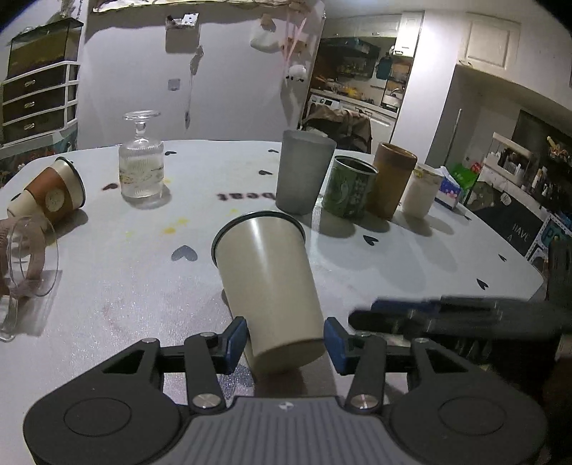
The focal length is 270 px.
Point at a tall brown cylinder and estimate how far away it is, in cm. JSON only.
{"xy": [394, 164], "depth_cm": 37.8}
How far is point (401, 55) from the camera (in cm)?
159.2
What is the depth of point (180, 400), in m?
0.152
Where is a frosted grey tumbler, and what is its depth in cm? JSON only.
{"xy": [306, 154], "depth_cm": 31.8}
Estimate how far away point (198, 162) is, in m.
0.483
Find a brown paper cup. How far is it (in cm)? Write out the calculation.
Position in the image: (259, 252)
Edge pixels: (227, 301), (313, 281)
Size in the image = √((313 − 227)² + (301 − 281)²) = 88 px
Real size ≈ 5.5 cm
Depth = focal length × real size / size in the image = 270 × 5.5 / 88 = 16.9 cm
